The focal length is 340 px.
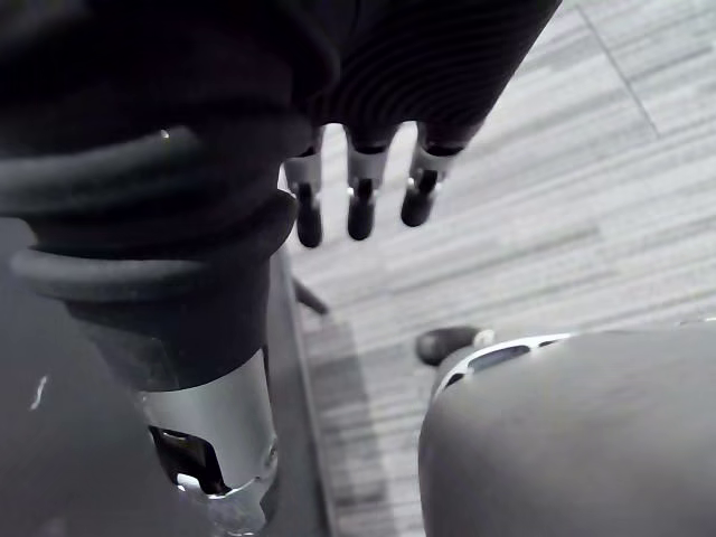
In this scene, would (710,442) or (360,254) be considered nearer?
(710,442)

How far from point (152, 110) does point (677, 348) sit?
0.164m

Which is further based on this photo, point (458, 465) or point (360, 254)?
point (360, 254)

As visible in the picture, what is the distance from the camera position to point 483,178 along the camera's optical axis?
0.629 meters

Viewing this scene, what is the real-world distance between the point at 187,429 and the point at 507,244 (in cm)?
60.3

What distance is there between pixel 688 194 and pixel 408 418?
549 millimetres

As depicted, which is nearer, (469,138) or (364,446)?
(469,138)

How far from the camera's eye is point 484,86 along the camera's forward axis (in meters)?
0.082

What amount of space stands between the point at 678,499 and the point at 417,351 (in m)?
0.526

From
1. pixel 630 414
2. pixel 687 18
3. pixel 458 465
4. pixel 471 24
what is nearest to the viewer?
pixel 471 24

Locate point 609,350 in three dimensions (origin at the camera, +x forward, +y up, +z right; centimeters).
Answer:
(13.1, -2.7, 10.1)

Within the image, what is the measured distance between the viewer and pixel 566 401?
4.43 inches

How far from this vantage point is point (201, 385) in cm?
7.1

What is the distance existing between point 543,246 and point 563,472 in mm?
548

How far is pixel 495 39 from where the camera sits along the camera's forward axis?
0.068 metres

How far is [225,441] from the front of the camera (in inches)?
3.24

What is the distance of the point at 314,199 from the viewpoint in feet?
0.508

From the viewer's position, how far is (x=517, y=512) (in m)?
0.097

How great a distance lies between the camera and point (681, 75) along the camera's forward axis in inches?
21.53

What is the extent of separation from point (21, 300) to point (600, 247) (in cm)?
66.2

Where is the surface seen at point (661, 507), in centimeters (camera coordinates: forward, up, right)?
(7.4, -5.1, 7.0)

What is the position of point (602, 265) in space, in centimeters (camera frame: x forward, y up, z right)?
(52.5, 2.3, 39.1)

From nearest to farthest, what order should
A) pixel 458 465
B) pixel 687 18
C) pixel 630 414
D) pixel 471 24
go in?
pixel 471 24
pixel 630 414
pixel 458 465
pixel 687 18
